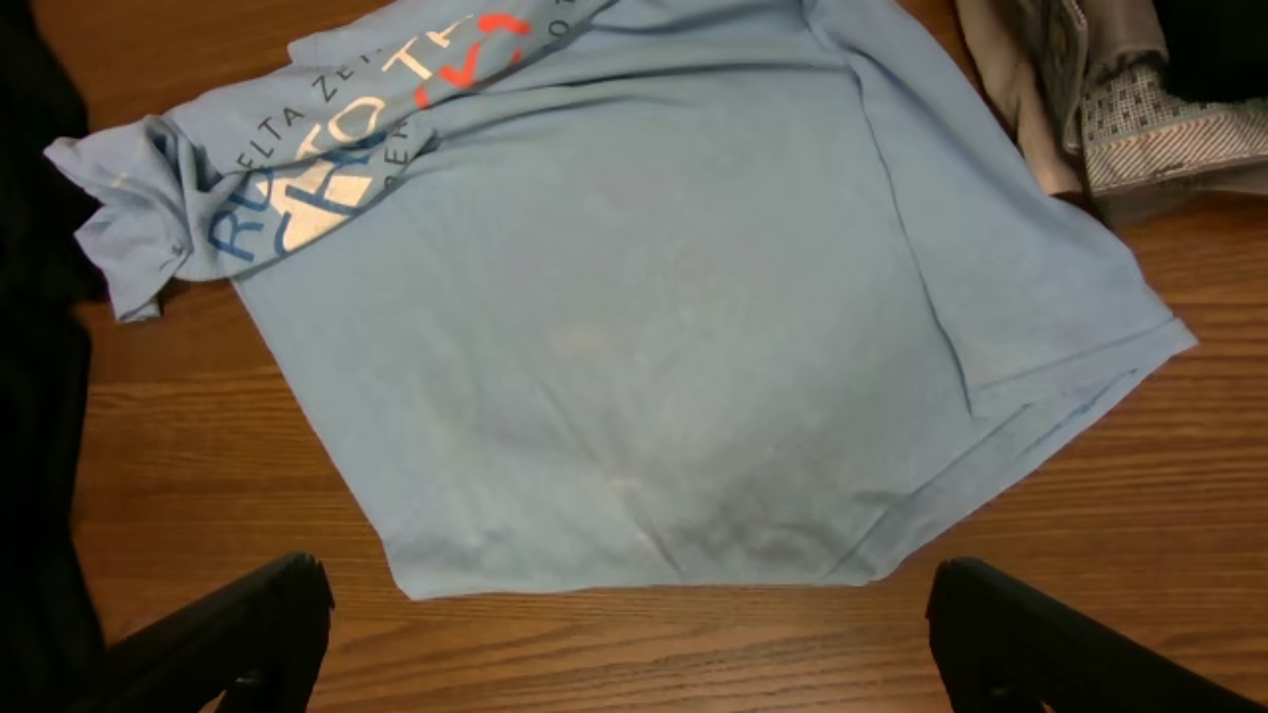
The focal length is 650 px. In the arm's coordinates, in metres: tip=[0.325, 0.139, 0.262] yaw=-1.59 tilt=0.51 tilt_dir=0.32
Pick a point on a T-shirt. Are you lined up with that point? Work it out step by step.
T-shirt: at (698, 317)
Where the gripper would land: (718, 441)
Error right in the image: about -0.011 m
Error up in the image: about 0.071 m
Image right, in the arm's axes = (cos(yaw), sin(yaw)) = (cos(-1.59), sin(-1.59)) = (-0.019, -1.000)
Image up, in the arm's axes = (-sin(yaw), cos(yaw)) = (1.000, -0.019)
Move = error right * image right + error up * image up = -0.011 * (-0.019, -1.000) + 0.071 * (1.000, -0.019) = (0.071, 0.010) m
Target = tip + move = (0.325, 0.139) + (0.071, 0.010) = (0.396, 0.149) m
Length of the move = sqrt(0.071^2 + 0.010^2) = 0.072 m
Lined up (within 0.02 m)? 0.072 >= 0.02, so no
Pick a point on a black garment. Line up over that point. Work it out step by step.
Black garment: at (1203, 76)
Where the gripper would land: (718, 441)
Error right in the image: about 0.180 m
Error up in the image: about 0.145 m
Image right, in the arm's axes = (cos(yaw), sin(yaw)) = (cos(-1.59), sin(-1.59)) = (-0.019, -1.000)
Image up, in the arm's axes = (-sin(yaw), cos(yaw)) = (1.000, -0.019)
Move = error right * image right + error up * image up = 0.180 * (-0.019, -1.000) + 0.145 * (1.000, -0.019) = (0.142, -0.183) m
Target = tip + move = (0.325, 0.139) + (0.142, -0.183) = (0.467, -0.044) m
Length of the move = sqrt(0.142^2 + (-0.183)^2) = 0.232 m
Lined up already (within 0.02 m)? 0.232 >= 0.02, so no
